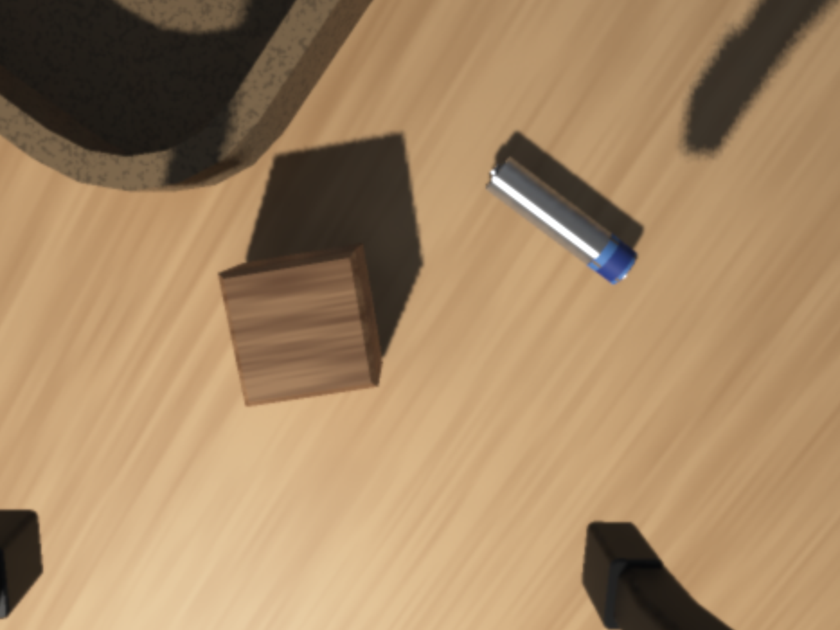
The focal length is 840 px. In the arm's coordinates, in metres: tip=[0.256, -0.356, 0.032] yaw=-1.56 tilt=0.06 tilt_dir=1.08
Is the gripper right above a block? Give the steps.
Block: at (303, 324)
Going straight down, the gripper lands at: (351, 416)
Gap right in the picture ≈ -0.010 m
Gap up in the picture ≈ 0.032 m
Picture right, in the arm's axes = (cos(yaw), sin(yaw)) = (cos(-1.56), sin(-1.56)) = (0.011, -1.000)
Picture up, in the arm's axes = (-sin(yaw), cos(yaw)) = (1.000, 0.011)
Move = gap right * picture right + gap up * picture up = -0.010 * (0.011, -1.000) + 0.032 * (1.000, 0.011) = (0.032, 0.010) m
Target = tip + move = (0.256, -0.356) + (0.032, 0.010) = (0.288, -0.346) m
Distance to move = sqrt(0.032^2 + 0.010^2) = 0.034 m
Lined up (within 0.02 m)? 0.034 >= 0.02, so no
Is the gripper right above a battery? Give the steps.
Battery: at (562, 220)
Going straight down, the gripper lands at: (351, 416)
Gap right in the picture ≈ 0.056 m
Gap up in the picture ≈ 0.058 m
Picture right, in the arm's axes = (cos(yaw), sin(yaw)) = (cos(-1.56), sin(-1.56)) = (0.011, -1.000)
Picture up, in the arm's axes = (-sin(yaw), cos(yaw)) = (1.000, 0.011)
Move = gap right * picture right + gap up * picture up = 0.056 * (0.011, -1.000) + 0.058 * (1.000, 0.011) = (0.059, -0.055) m
Target = tip + move = (0.256, -0.356) + (0.059, -0.055) = (0.315, -0.411) m
Distance to move = sqrt(0.059^2 + (-0.055)^2) = 0.081 m
Lined up (within 0.02 m)? 0.081 >= 0.02, so no
